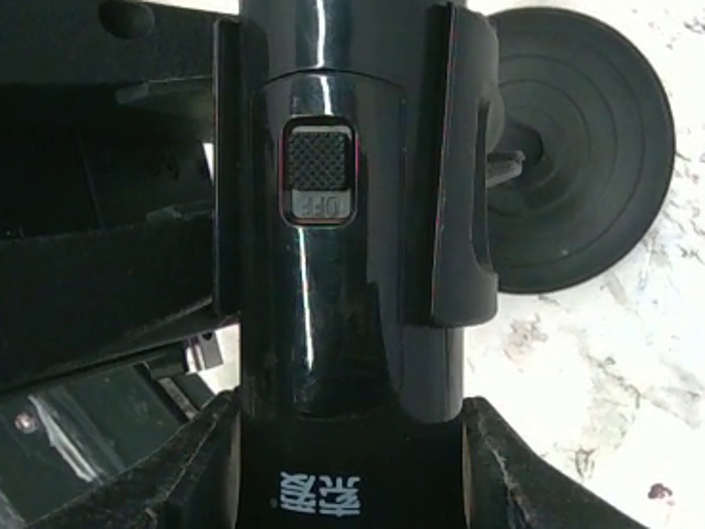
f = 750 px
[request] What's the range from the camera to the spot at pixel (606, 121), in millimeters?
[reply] 288mm
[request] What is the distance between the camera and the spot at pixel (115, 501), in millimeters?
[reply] 93mm
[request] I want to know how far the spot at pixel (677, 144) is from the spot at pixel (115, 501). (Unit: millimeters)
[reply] 263mm
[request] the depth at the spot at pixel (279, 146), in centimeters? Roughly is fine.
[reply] 12cm
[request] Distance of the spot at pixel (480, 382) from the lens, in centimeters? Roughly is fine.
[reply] 33cm
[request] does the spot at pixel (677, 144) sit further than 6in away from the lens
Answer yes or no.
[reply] Yes
